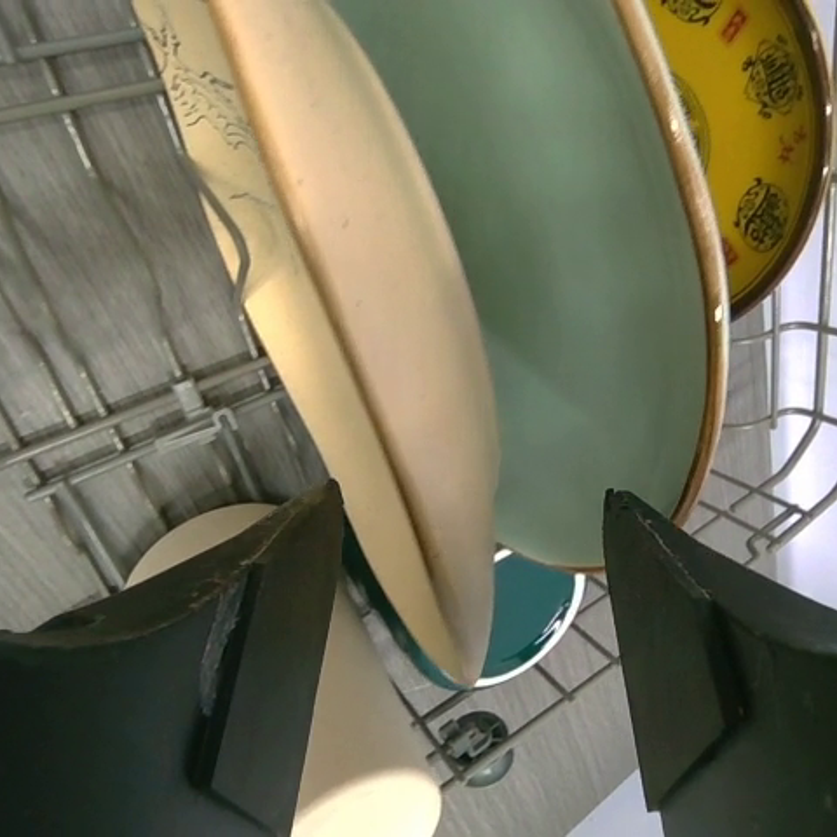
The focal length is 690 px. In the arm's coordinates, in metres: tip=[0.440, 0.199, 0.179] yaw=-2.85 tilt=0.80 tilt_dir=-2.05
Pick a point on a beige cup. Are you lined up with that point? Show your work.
Beige cup: pixel (367, 785)
Spot straight below the gripper: (249, 356)
Offset right in the picture ≈ -0.020 m (measured in the arm's xy plane; from this camera angle, the point appears right of the landing spot)
Offset up in the picture ≈ -0.090 m
Picture right, in the arm's axes = (cos(yaw), sin(yaw)) = (cos(-2.85), sin(-2.85)) = (-0.958, -0.287)
Picture up, in the arm's axes = (-sin(yaw), cos(yaw)) = (0.287, -0.958)
Move = offset right · picture right + offset up · picture up = -0.020 · (-0.958, -0.287) + (-0.090) · (0.287, -0.958) = (-0.007, 0.092) m
Goal = tip + move = (0.440, 0.199) + (-0.007, 0.092) = (0.433, 0.291) m
Distance to move = √((-0.007)² + 0.092²) = 0.092 m
Lined up (within 0.02 m)? 0.092 ≥ 0.02, so no
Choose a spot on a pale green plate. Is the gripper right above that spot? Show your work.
Pale green plate: pixel (557, 156)
Spot straight below the gripper: (249, 356)
Offset right in the picture ≈ 0.022 m
Offset up in the picture ≈ 0.071 m
Picture right, in the arm's axes = (cos(yaw), sin(yaw)) = (cos(-2.85), sin(-2.85)) = (-0.958, -0.287)
Picture up, in the arm's axes = (-sin(yaw), cos(yaw)) = (0.287, -0.958)
Move = offset right · picture right + offset up · picture up = 0.022 · (-0.958, -0.287) + 0.071 · (0.287, -0.958) = (-0.001, -0.074) m
Goal = tip + move = (0.440, 0.199) + (-0.001, -0.074) = (0.439, 0.125) m
Distance to move = √((-0.001)² + (-0.074)²) = 0.074 m
Lined up (within 0.02 m)? 0.074 ≥ 0.02, so no
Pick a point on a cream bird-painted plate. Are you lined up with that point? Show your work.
Cream bird-painted plate: pixel (360, 306)
Spot straight below the gripper: (249, 356)
Offset right in the picture ≈ -0.040 m (measured in the arm's xy plane; from this camera angle, the point appears right of the landing spot)
Offset up in the picture ≈ 0.051 m
Picture right, in the arm's axes = (cos(yaw), sin(yaw)) = (cos(-2.85), sin(-2.85)) = (-0.958, -0.287)
Picture up, in the arm's axes = (-sin(yaw), cos(yaw)) = (0.287, -0.958)
Move = offset right · picture right + offset up · picture up = -0.040 · (-0.958, -0.287) + 0.051 · (0.287, -0.958) = (0.053, -0.037) m
Goal = tip + move = (0.440, 0.199) + (0.053, -0.037) = (0.493, 0.162) m
Distance to move = √(0.053² + (-0.037)²) = 0.065 m
Lined up (within 0.02 m)? 0.065 ≥ 0.02, so no
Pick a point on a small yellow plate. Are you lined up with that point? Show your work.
Small yellow plate: pixel (747, 60)
Spot straight below the gripper: (249, 356)
Offset right in the picture ≈ 0.129 m
Offset up in the picture ≈ 0.102 m
Picture right, in the arm's axes = (cos(yaw), sin(yaw)) = (cos(-2.85), sin(-2.85)) = (-0.958, -0.287)
Picture up, in the arm's axes = (-sin(yaw), cos(yaw)) = (0.287, -0.958)
Move = offset right · picture right + offset up · picture up = 0.129 · (-0.958, -0.287) + 0.102 · (0.287, -0.958) = (-0.094, -0.135) m
Goal = tip + move = (0.440, 0.199) + (-0.094, -0.135) = (0.346, 0.064) m
Distance to move = √((-0.094)² + (-0.135)²) = 0.165 m
Lined up (within 0.02 m)? 0.165 ≥ 0.02, so no
